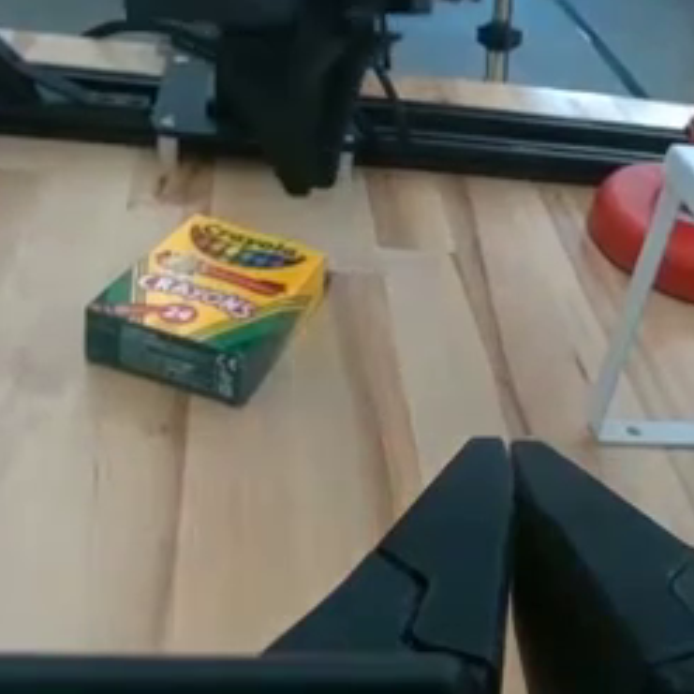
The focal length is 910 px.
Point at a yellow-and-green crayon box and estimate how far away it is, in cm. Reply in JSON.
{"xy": [195, 321], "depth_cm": 38.3}
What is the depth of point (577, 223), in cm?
58.2
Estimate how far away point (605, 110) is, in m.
0.733
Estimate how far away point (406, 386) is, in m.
0.415
